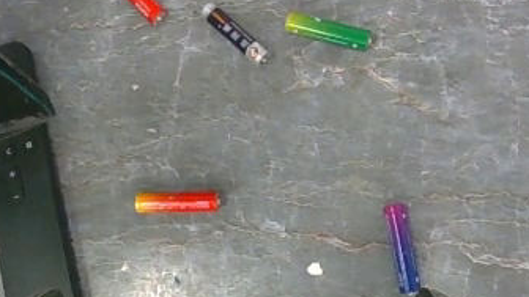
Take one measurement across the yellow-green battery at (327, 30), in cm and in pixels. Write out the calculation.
True size ≈ 4.2 cm
Edges: (287, 21), (370, 41)
Apparent size = √((370 - 287)² + (41 - 21)²) = 85 px
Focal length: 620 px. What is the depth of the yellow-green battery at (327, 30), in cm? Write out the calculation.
Distance from the camera = focal length × true size / apparent size = 620 × 4.2 / 85 = 30.6 cm
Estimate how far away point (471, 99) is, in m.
0.299
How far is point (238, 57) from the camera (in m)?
0.321
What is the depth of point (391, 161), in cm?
30.3
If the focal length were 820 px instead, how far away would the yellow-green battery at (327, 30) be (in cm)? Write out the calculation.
Distance from the camera = focal length × true size / apparent size = 820 × 4.2 / 85 = 40.5 cm
